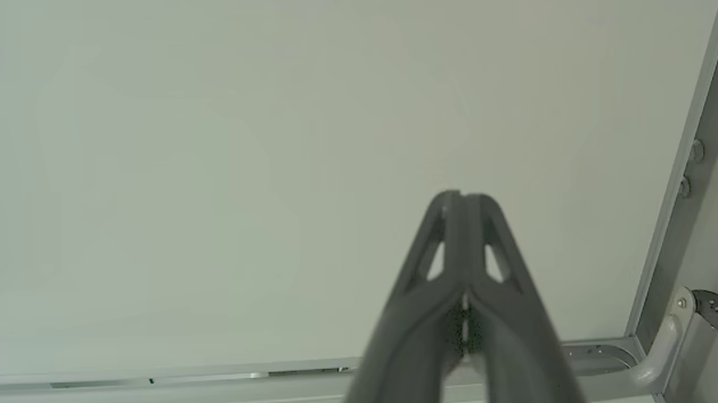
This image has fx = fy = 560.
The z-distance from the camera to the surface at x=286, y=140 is 771 mm.
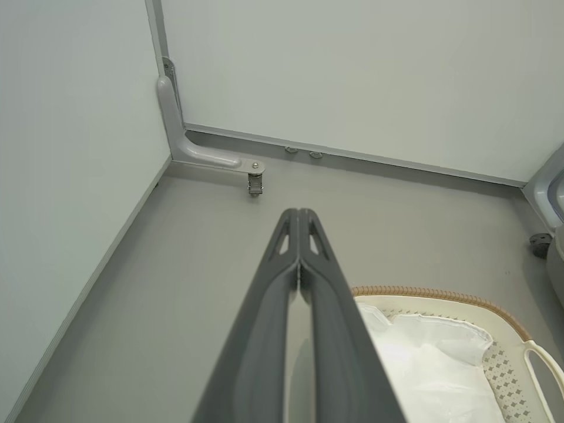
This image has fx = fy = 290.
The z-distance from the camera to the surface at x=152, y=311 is 516 mm.
